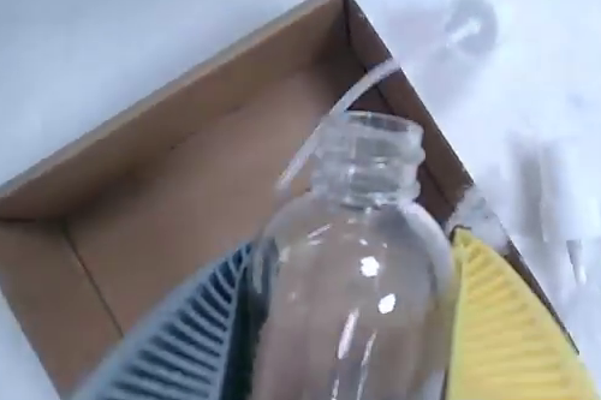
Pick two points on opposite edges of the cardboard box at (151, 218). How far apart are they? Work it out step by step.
Actual span ≈ 14.2 cm
Opposite edges: (11, 304), (327, 110)
Span in the image = √((327 − 11)² + (304 − 110)²) = 371 px
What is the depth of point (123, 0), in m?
0.255
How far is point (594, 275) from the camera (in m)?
0.234
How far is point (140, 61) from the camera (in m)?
0.252
